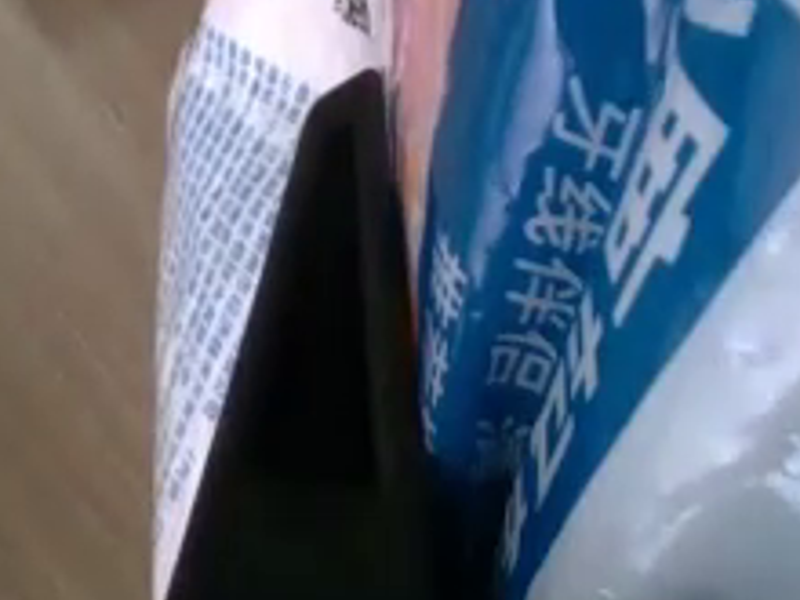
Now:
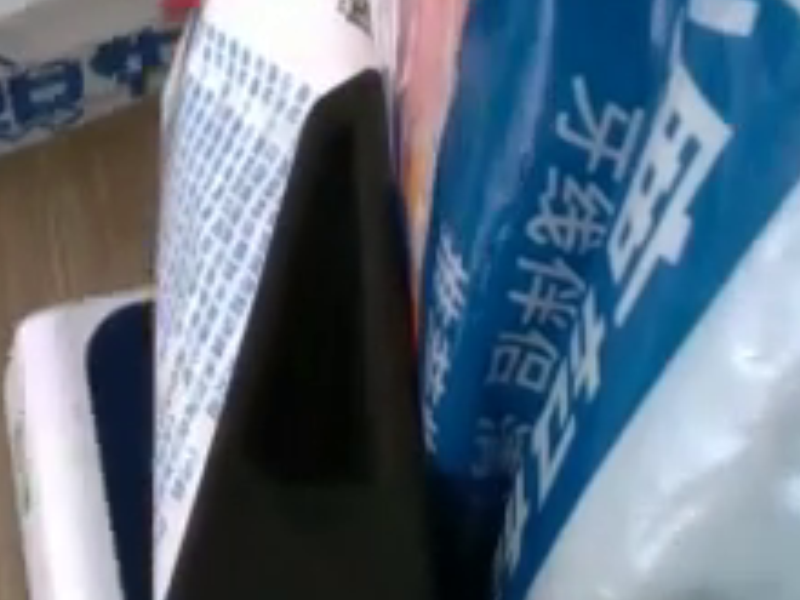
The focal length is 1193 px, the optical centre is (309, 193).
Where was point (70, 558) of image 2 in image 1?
out of view
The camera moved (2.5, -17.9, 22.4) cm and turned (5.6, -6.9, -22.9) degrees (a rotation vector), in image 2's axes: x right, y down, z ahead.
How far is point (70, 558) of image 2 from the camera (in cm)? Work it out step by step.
Match in image 1: out of view, so can't triangulate
Depth by eye ≈ 20.8 cm
